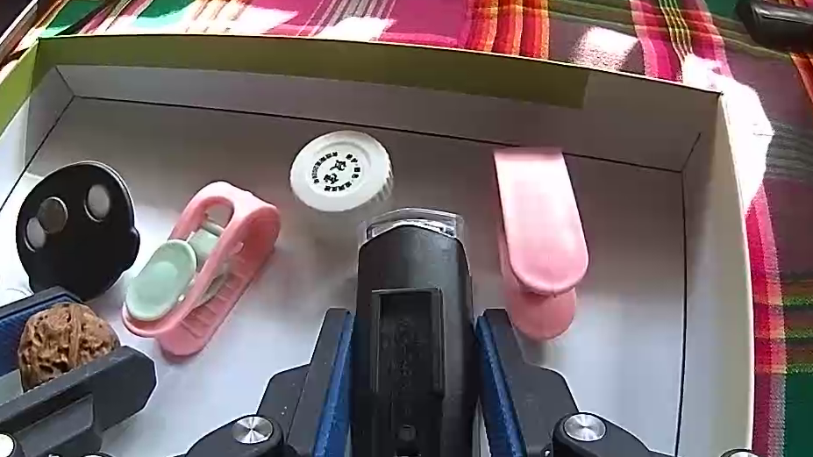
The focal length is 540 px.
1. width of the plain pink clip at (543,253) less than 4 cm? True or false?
True.
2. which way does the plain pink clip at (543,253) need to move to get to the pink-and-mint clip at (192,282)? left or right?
Left.
